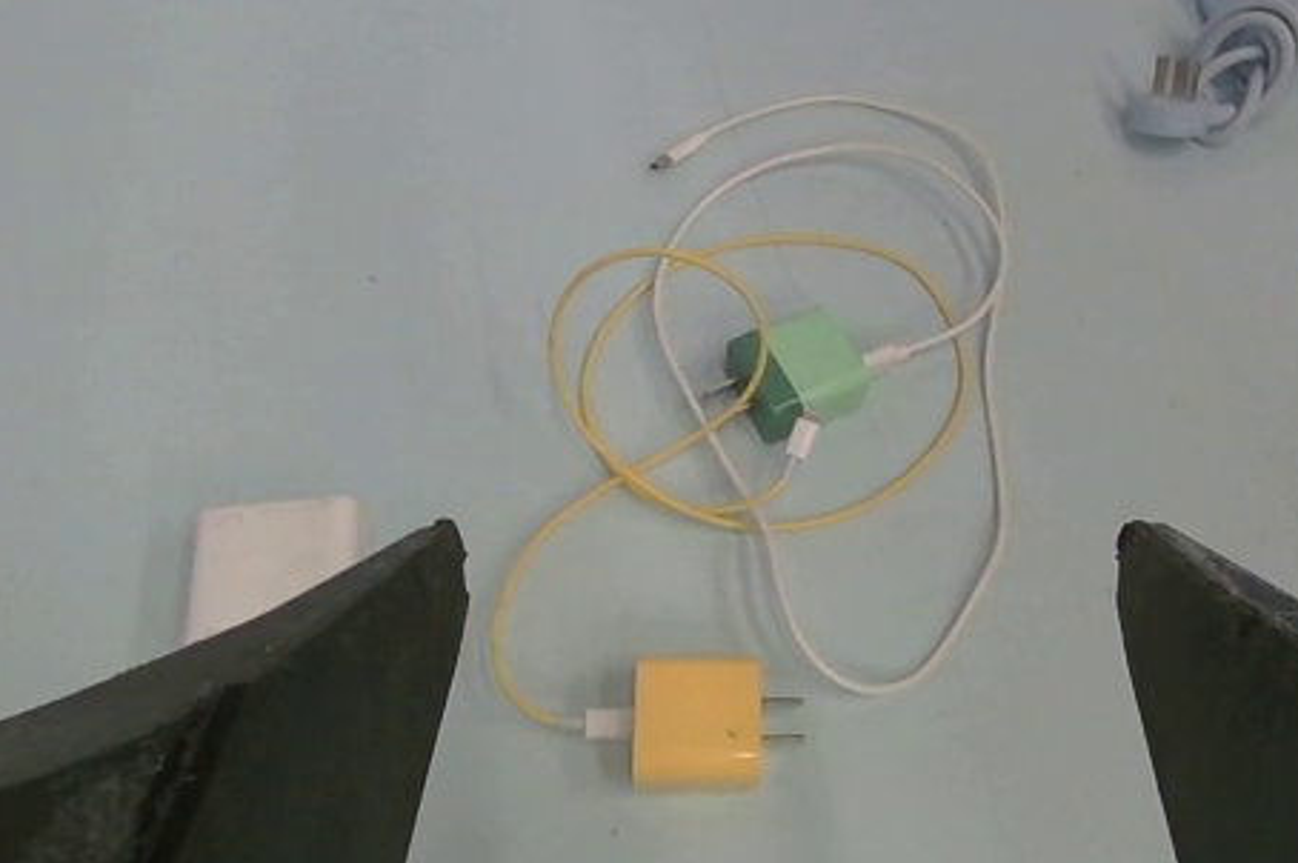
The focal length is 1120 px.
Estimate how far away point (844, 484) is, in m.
0.44
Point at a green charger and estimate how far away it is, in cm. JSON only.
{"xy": [807, 370], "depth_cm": 43.5}
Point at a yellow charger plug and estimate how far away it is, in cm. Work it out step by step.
Position in the image: (699, 718)
Opposite edges: (584, 724), (764, 724)
Size in the image = 764 - 584 = 180 px
Physical size ≈ 6.1 cm
Distance = focal length · physical size / size in the image = 1120 · 6.1 / 180 = 38.0 cm
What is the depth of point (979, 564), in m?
0.43
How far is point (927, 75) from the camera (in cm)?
56.3
